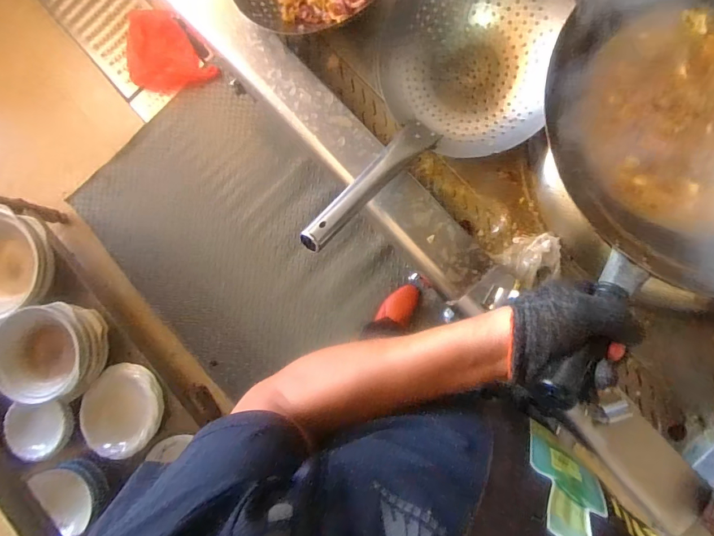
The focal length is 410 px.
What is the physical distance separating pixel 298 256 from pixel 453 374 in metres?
1.124

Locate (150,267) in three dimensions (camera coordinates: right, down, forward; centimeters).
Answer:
(-73.0, -0.2, 147.8)

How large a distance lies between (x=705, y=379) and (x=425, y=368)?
48.8 cm

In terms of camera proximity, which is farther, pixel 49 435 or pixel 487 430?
pixel 49 435

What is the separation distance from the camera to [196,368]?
142.8cm

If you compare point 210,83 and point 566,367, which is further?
point 210,83

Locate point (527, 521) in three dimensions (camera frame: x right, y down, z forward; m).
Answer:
(0.109, 0.160, 0.254)

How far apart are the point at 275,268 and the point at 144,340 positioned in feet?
1.629

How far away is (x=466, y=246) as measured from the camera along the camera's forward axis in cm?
54.2

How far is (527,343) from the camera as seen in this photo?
0.307 metres

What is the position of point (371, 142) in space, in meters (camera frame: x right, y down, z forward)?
(0.022, -0.177, 0.570)

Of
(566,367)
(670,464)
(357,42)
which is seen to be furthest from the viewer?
(357,42)

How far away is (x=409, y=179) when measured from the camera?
0.548m

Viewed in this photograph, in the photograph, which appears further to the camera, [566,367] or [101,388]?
[101,388]

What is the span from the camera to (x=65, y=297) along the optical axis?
4.282 feet

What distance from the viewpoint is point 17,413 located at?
3.901 feet

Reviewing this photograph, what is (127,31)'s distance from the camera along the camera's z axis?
62.35 inches

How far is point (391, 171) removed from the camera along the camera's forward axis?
54.0cm

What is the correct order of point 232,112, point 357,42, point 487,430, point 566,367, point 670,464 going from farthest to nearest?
point 232,112 > point 357,42 > point 670,464 > point 487,430 > point 566,367

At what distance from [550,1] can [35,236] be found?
1.367m

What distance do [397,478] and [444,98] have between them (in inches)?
20.92

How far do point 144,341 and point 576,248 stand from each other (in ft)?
4.437

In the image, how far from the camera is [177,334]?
4.692 feet
